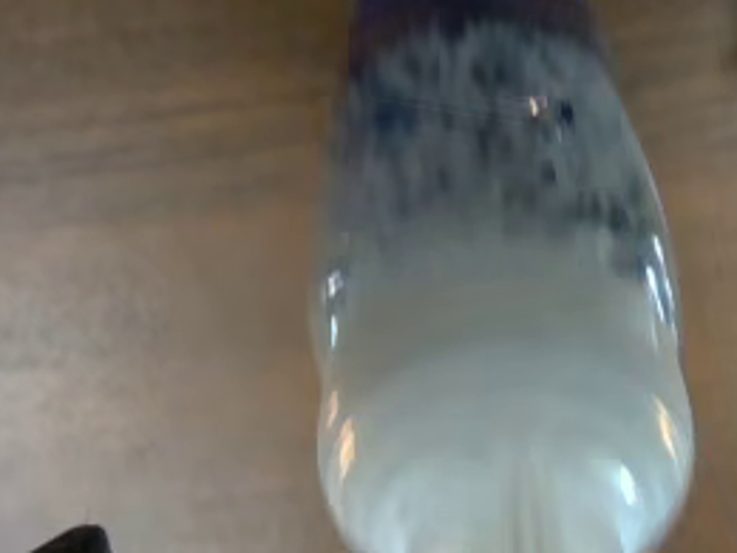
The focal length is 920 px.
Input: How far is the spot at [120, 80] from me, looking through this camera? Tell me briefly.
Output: The spot at [120, 80] lies at roughly 215 millimetres from the camera.
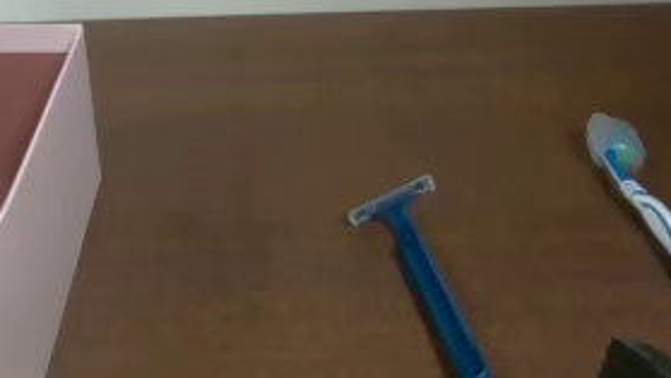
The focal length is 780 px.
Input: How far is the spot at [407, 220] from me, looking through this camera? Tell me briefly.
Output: The spot at [407, 220] lies at roughly 392 millimetres from the camera.
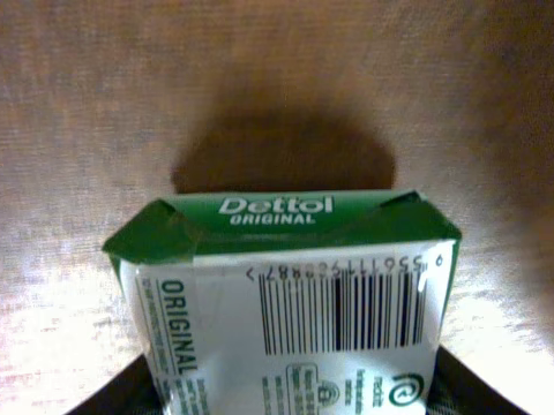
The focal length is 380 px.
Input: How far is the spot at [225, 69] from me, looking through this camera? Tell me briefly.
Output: The spot at [225, 69] lies at roughly 72 millimetres from the camera.
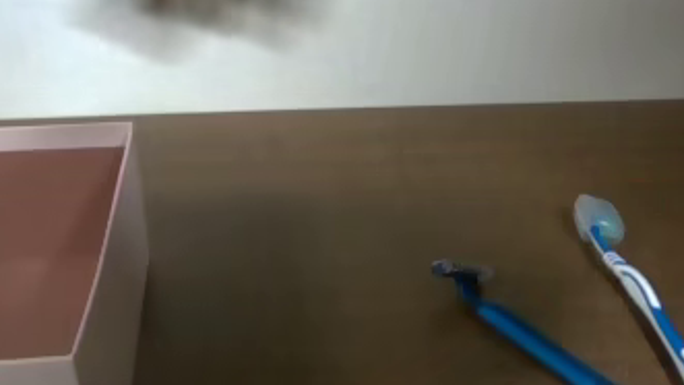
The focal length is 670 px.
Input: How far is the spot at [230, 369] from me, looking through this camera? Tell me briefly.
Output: The spot at [230, 369] lies at roughly 335 millimetres from the camera.
